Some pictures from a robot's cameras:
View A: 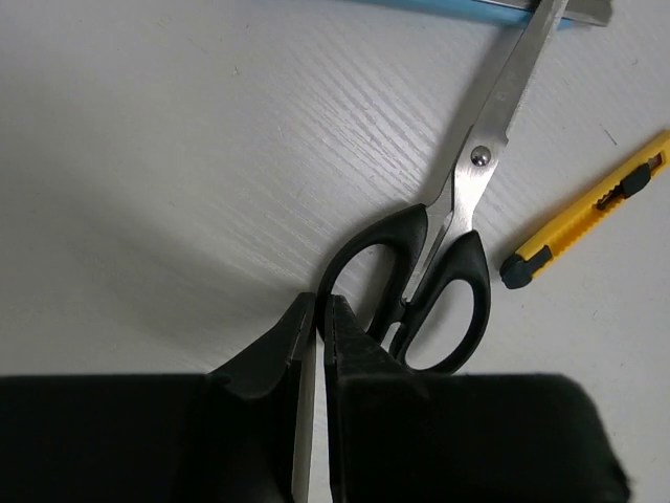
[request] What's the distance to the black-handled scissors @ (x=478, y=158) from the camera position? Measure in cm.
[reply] 15.0
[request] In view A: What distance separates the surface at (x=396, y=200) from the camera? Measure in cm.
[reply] 15.1
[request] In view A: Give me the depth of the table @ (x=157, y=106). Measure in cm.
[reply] 12.2
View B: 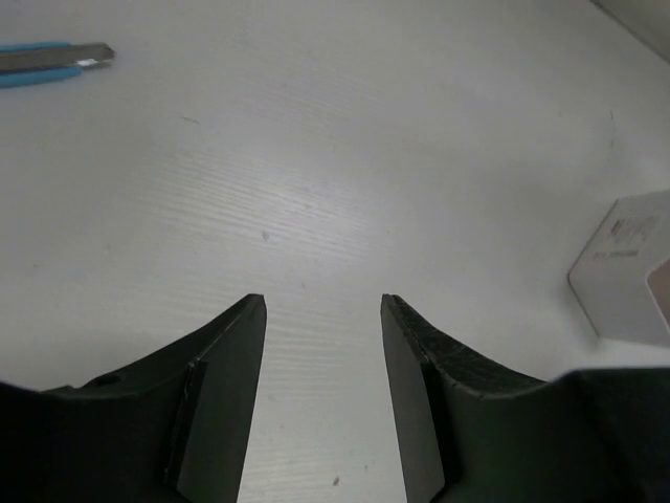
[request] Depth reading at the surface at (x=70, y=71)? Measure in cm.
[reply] 21.5
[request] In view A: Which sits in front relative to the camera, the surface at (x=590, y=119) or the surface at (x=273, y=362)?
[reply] surface at (x=273, y=362)
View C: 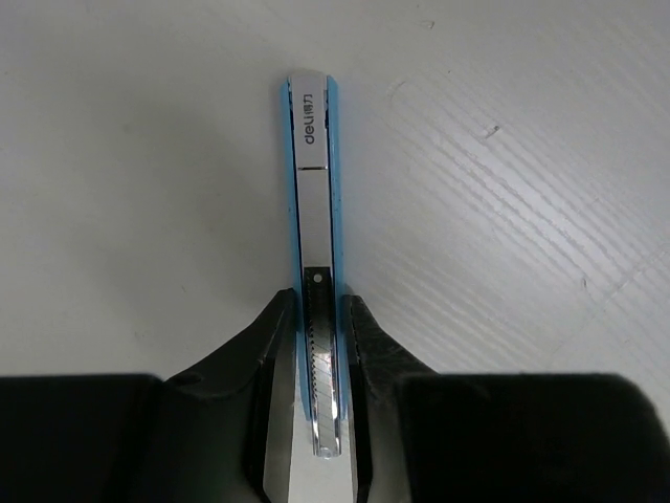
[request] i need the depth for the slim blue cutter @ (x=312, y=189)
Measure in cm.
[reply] 13.8
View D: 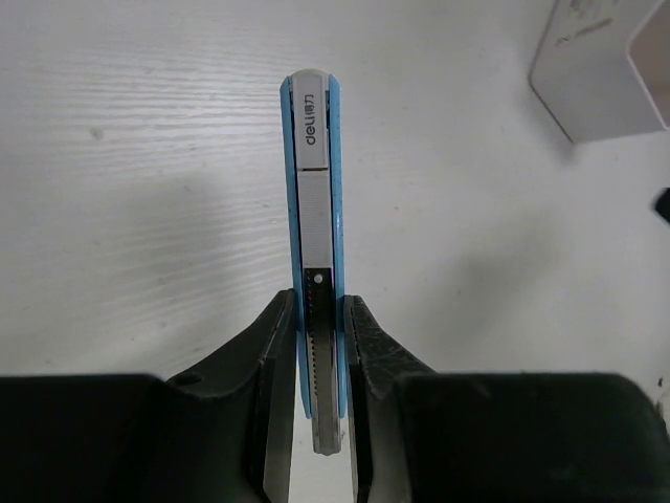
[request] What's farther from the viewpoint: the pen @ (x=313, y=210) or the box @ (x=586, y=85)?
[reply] box
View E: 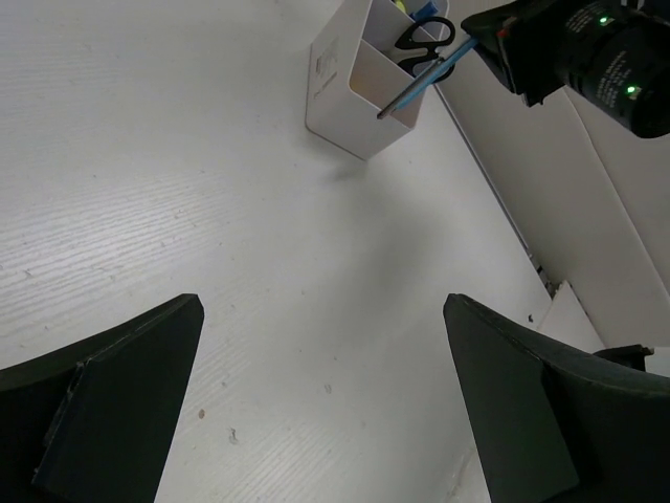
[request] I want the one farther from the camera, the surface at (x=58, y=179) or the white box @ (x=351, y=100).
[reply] white box @ (x=351, y=100)
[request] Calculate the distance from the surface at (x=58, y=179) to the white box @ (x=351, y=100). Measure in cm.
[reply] 25.5
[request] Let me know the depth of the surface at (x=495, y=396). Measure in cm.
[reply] 10.3
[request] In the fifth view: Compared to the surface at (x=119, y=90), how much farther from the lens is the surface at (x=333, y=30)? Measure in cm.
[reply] 12.5
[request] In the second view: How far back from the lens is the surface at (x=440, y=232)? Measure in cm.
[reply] 33.3
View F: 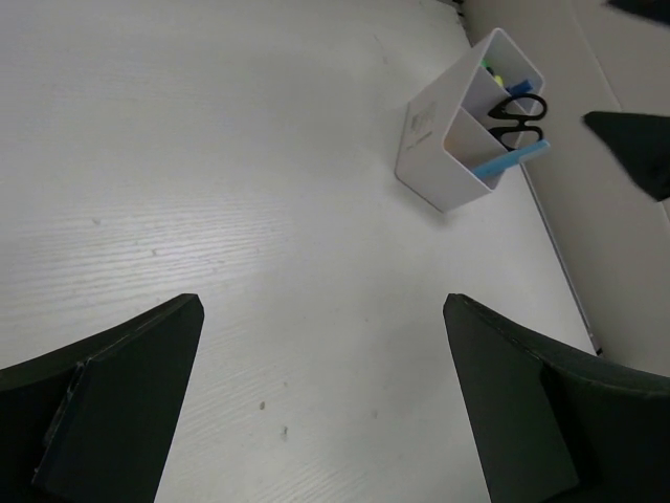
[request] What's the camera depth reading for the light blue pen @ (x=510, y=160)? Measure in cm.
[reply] 44.4
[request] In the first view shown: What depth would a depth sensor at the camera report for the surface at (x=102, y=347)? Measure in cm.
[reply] 13.6
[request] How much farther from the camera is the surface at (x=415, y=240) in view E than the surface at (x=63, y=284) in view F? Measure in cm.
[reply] 24.0
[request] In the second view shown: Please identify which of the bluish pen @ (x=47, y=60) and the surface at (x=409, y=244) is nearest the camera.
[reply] bluish pen @ (x=47, y=60)
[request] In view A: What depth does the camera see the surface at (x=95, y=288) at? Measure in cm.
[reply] 13.0
